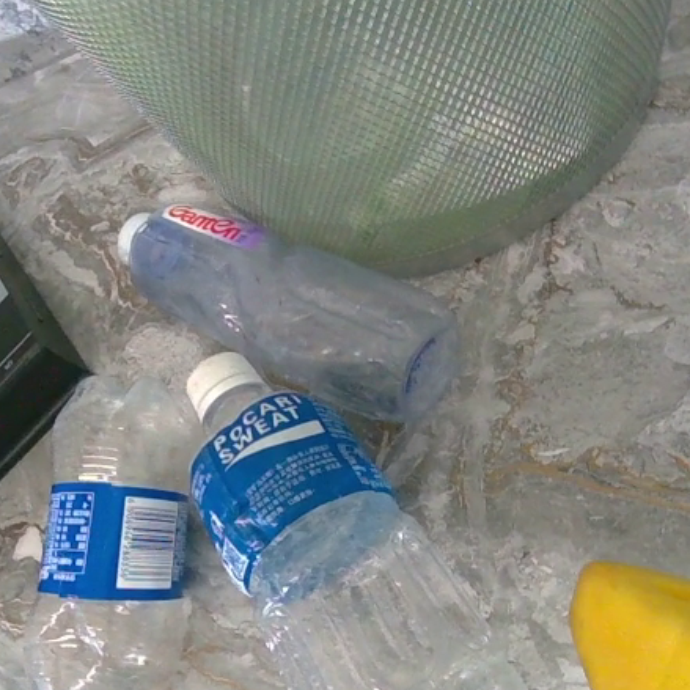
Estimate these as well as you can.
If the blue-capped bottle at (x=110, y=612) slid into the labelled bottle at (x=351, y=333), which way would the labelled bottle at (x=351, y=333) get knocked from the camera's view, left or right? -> Right.
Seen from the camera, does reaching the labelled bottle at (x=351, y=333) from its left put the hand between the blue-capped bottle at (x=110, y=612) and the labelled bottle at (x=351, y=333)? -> Yes.
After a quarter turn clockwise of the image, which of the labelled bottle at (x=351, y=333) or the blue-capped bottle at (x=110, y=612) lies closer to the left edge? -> The blue-capped bottle.
